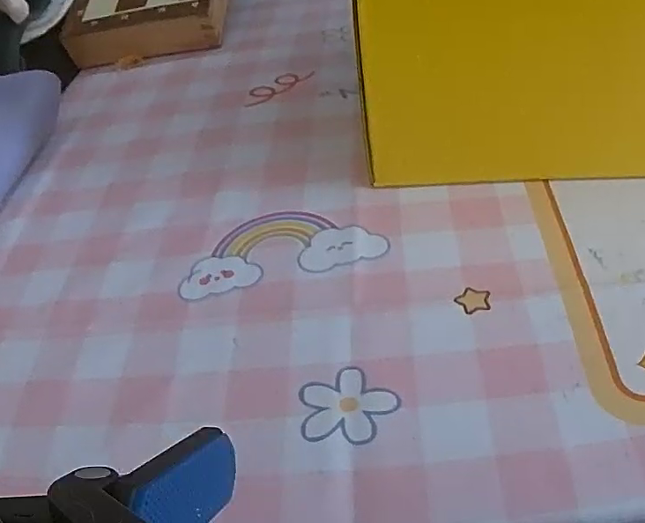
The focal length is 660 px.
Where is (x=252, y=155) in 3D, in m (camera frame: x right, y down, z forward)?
(-0.044, -0.065, 0.403)

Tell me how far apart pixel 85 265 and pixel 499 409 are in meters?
0.232

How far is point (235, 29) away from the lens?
1.895 ft

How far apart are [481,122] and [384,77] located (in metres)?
0.055

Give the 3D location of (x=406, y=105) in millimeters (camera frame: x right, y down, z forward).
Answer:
(41, -78, 322)

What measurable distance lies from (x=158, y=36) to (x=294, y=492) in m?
0.430

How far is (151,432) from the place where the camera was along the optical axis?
25.9 cm

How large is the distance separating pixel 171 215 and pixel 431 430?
0.203m

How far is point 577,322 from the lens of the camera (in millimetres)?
267

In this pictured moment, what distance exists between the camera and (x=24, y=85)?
1.407 feet

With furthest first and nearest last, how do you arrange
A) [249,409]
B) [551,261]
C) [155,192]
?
1. [155,192]
2. [551,261]
3. [249,409]

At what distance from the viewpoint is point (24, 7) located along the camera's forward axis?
18.86 inches

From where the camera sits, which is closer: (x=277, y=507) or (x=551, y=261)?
(x=277, y=507)

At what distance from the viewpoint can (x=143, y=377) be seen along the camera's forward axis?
11.09 inches

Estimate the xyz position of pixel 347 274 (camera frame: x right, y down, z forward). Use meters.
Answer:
(0.012, 0.006, 0.311)

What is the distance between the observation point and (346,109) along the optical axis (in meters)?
0.432

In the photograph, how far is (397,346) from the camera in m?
0.273

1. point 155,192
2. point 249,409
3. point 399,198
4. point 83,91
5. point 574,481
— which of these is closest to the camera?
point 574,481

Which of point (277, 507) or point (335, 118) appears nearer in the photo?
point (277, 507)

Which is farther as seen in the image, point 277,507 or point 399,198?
point 399,198

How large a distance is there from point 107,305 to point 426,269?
0.524ft

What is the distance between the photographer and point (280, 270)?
31.9cm
